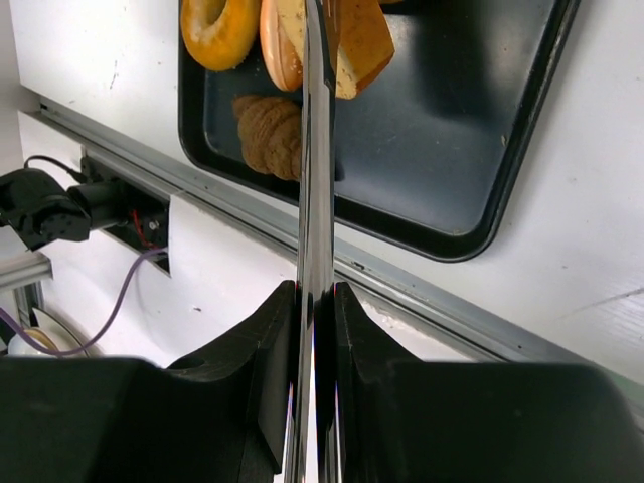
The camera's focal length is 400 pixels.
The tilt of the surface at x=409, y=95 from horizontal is 0°.
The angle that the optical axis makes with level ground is 52°.
